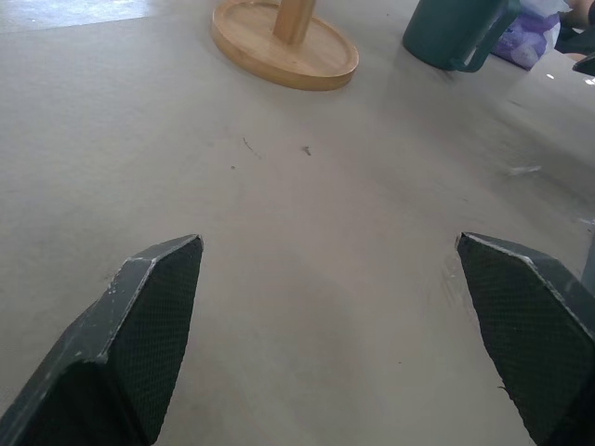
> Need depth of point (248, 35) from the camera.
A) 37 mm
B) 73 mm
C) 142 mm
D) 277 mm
D
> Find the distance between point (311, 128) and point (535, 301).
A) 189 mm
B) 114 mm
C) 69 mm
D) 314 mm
A
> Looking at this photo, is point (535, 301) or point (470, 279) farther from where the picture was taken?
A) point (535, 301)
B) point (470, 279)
B
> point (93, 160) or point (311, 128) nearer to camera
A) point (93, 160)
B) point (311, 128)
A
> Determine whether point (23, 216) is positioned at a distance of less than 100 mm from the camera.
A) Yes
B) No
B
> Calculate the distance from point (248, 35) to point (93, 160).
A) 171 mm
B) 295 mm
A
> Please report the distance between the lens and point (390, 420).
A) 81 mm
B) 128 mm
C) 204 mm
B
